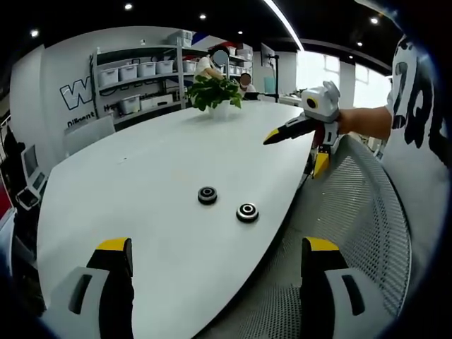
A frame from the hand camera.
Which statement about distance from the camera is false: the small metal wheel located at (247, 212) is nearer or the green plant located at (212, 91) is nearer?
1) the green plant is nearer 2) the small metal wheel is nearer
1) the green plant is nearer

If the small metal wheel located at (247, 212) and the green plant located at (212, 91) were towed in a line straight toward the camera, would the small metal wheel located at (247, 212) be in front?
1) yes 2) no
1) yes

